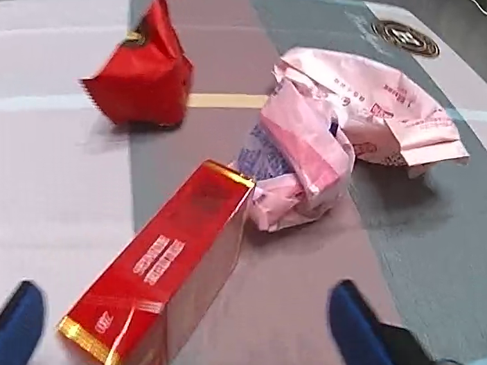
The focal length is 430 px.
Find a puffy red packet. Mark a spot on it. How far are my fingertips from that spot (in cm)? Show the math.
Where the fingertips would meet: pixel (183, 285), depth ≈ 13.1 cm
Puffy red packet: pixel (142, 84), depth ≈ 22.7 cm
Forward = object depth - fingertip depth = 22.7 - 13.1 = 9.6 cm
Right of the fingertips ≈ -2.3 cm
Down from the fingertips ≈ -8.4 cm
Total distance = sqrt(forward^2 + right^2 + down^2) = sqrt(9.6^2 + (-2.3)^2 + (-8.4)^2) = 13.0 cm
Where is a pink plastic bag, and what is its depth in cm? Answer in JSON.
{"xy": [388, 96], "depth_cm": 23.8}
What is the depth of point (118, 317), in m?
0.117
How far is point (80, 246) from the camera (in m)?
0.198
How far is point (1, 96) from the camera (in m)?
0.273
